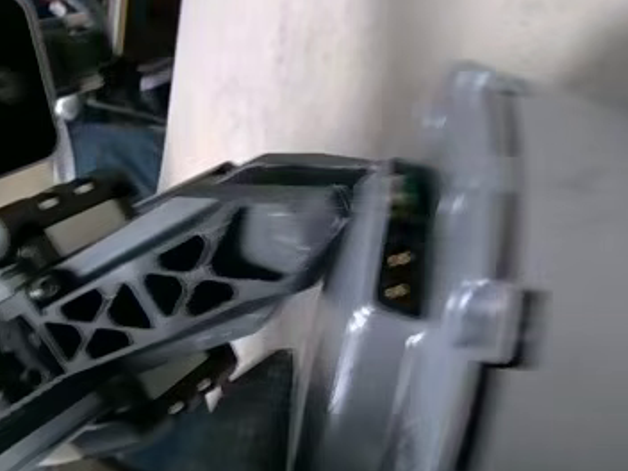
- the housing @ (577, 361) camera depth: 2.5 in
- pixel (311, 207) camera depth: 4.2 in
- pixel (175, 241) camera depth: 4.5 in
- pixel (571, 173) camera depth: 2.8 in
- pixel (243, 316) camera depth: 4.6 in
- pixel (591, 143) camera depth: 2.9 in
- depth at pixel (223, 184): 4.6 in
